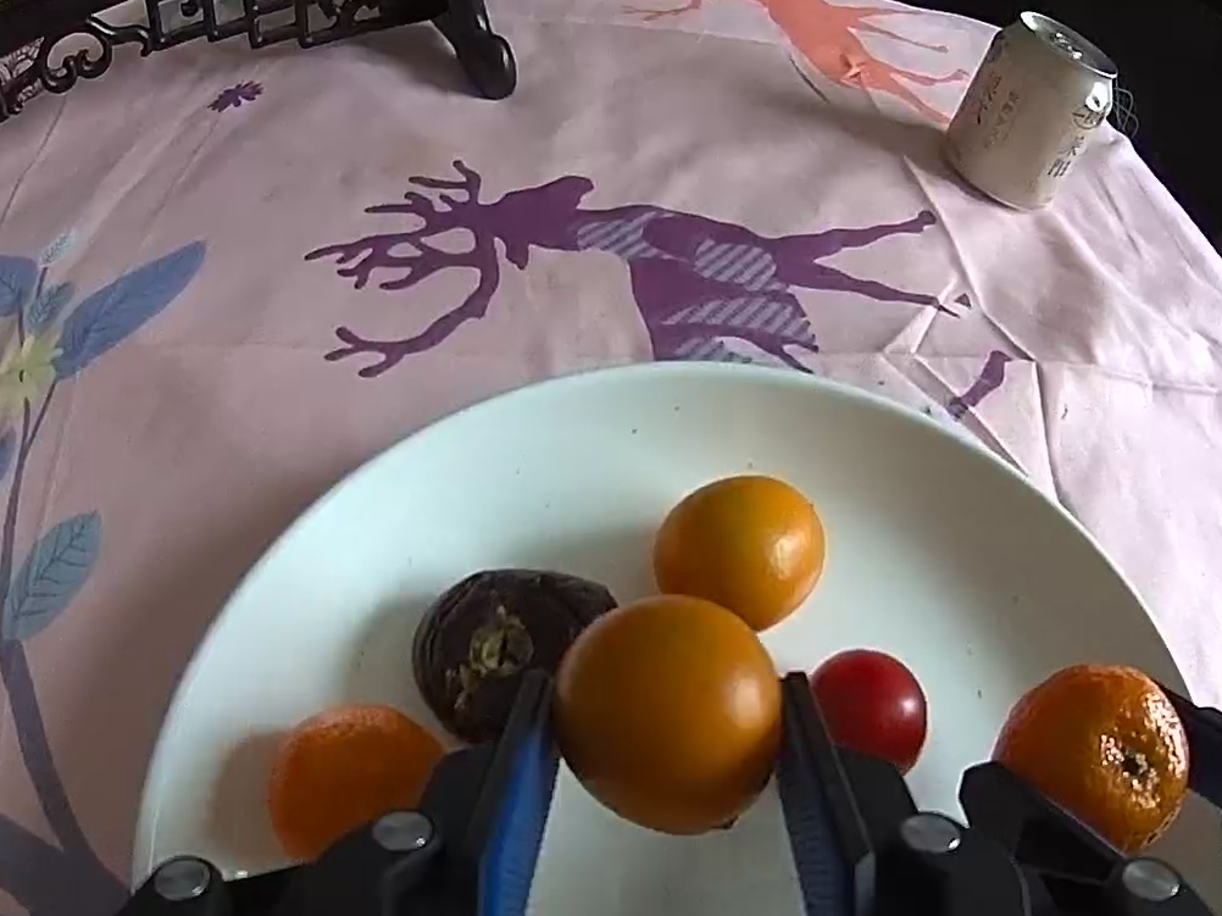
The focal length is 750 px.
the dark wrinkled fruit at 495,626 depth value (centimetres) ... 15.0
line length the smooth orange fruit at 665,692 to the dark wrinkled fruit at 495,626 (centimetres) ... 5.9
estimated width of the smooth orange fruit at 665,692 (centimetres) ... 3.3
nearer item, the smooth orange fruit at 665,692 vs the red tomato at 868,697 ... smooth orange fruit
